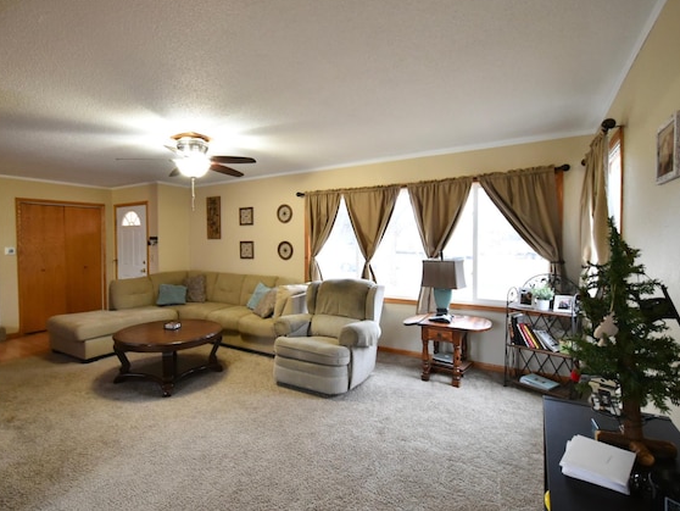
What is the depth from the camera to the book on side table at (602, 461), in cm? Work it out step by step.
Edge pixels: (563, 454), (631, 475)
True size across the view ~ 21.5 cm
Size in pixels = sqrt((631 - 563)**2 + (475 - 454)**2) = 71 px
Focal length ~ 370 px
Distance = focal length * true size / size in pixels = 370 * 21.5 / 71 = 112.0 cm
